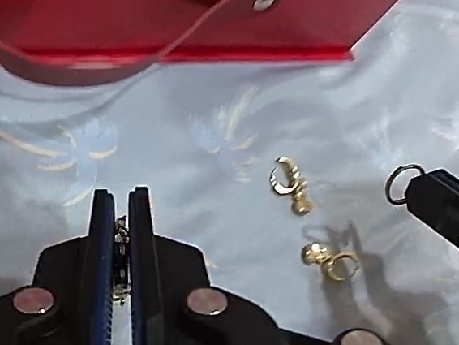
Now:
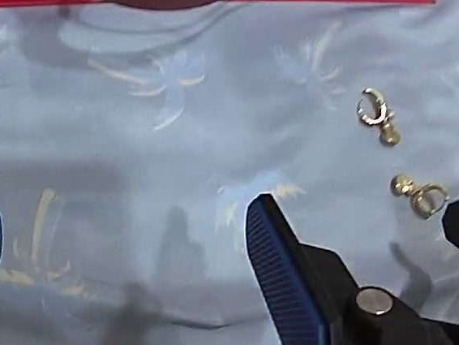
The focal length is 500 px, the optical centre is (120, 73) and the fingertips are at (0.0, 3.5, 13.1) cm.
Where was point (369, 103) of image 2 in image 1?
[282, 172]
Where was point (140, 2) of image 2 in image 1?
[51, 80]
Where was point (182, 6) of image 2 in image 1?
[94, 83]
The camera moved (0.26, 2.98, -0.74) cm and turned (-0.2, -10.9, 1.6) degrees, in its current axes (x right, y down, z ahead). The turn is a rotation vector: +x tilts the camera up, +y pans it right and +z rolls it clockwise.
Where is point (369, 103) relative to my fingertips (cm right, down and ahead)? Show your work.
Same point in image 1: (282, 172)
Lens distortion: large, but it has little effect on this depth
With the camera's turn undone = (282, 172) rotated by (0.2, 10.9, -1.6) degrees = (398, 172)
Shift in y = 172 - 103 = 69 px
Pixels from centre = 172 - 73 = 99 px
Depth = (focal length * move down - pixels from centre * move ahead) / shift = (500 * 2.98 - 99 * (-0.74)) / 69 = (1490 - (-73.26)) / 69 = 1563.26 / 69 = 22.7 cm
Right of the camera ~ 12.4 cm
Down from the camera ~ 1.5 cm
Offset = (right, down, depth) - fingertips = (12.4, 1.5, 22.7) - (0.0, 3.5, 13.1) = (12.4, -2.0, 9.6) cm
Would the fingertips close on that exact spot? no
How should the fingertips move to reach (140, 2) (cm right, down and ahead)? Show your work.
Same point in image 1: (51, 80)
Lens distortion: small
With the camera's turn undone = (51, 80) rotated by (0.2, 10.9, -1.6) degrees = (147, 79)
Shift in y = 79 - 2 = 77 px
Pixels from centre = 79 - 73 = 6 px
Depth = (focal length * move down - pixels from centre * move ahead) / shift = (500 * 2.98 - 6 * (-0.74)) / 77 = (1490 - (-4.44)) / 77 = 1494.44 / 77 = 19.4 cm
Right of the camera = (x - centre x) * depth / focal length = (140 - 120) * 19.4 / 500 = 0.8 cm
Down from the camera = (y - centre y) * depth / focal length = (2 - 73) * 19.4 / 500 = -2.8 cm
Offset = (right, down, depth) - fingertips = (0.8, -2.8, 19.4) - (0.0, 3.5, 13.1) = (0.8, -6.3, 6.3) cm
Would the fingertips close on that exact spot? no
